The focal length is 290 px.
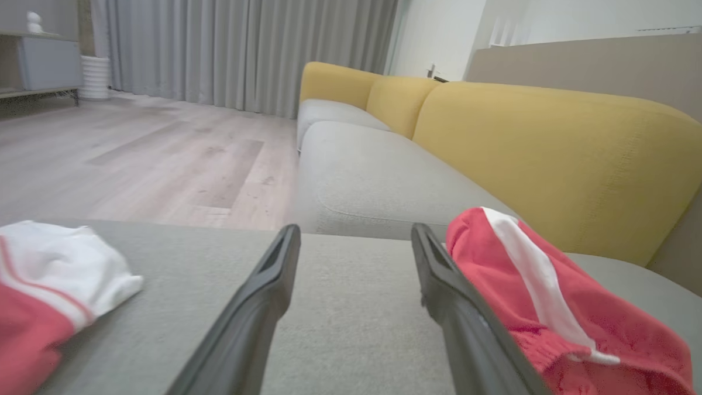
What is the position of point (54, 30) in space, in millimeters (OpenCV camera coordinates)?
(-2420, -1370, 2245)

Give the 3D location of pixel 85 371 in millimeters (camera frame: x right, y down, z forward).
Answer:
(-167, 110, 167)

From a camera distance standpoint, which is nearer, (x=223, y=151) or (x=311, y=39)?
(x=223, y=151)

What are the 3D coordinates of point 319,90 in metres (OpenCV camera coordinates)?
(-0.293, -1.005, 2.741)

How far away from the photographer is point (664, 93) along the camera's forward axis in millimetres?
762

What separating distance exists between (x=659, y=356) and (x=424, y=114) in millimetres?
1506

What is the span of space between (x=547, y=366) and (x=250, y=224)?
1.081m

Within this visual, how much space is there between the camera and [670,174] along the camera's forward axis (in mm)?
596

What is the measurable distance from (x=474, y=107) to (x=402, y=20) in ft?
8.079

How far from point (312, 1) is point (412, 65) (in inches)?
57.10

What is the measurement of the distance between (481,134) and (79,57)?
287.6 centimetres

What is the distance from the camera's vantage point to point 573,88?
41.43 inches

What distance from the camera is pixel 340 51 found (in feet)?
11.063

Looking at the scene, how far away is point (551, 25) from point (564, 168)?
1262mm

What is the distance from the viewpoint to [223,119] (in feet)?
8.915

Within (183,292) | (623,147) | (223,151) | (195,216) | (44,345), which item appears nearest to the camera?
(44,345)

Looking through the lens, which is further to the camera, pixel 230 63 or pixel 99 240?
pixel 230 63

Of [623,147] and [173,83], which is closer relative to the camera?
[623,147]

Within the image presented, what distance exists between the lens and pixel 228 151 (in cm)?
188.4

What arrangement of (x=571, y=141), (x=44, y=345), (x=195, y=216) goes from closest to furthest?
(x=44, y=345) → (x=571, y=141) → (x=195, y=216)

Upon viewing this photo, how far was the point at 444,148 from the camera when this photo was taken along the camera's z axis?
1297mm

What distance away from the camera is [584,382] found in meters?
0.167

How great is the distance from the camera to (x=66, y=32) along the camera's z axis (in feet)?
7.844
